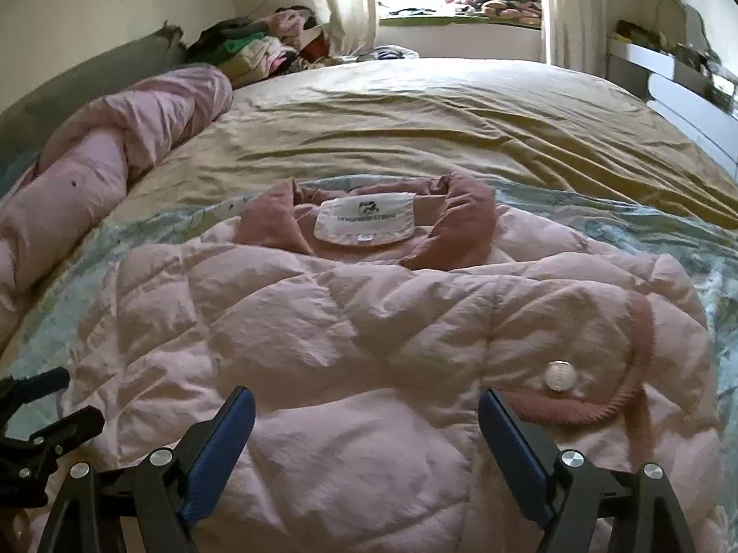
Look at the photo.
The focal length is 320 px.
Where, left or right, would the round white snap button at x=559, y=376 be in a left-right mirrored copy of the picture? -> left
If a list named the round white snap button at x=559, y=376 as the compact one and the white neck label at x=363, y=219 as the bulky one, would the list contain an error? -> no
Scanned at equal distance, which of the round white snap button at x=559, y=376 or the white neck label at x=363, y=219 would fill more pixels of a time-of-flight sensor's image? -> the white neck label
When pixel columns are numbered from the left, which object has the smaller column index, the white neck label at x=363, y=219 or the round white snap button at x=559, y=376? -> the white neck label
